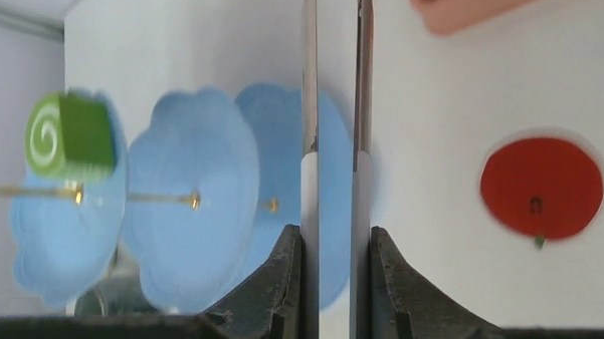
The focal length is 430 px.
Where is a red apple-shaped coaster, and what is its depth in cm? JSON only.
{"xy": [541, 177], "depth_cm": 31.8}
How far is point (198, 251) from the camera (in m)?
0.384
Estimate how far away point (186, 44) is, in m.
0.593
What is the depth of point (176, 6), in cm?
61.1
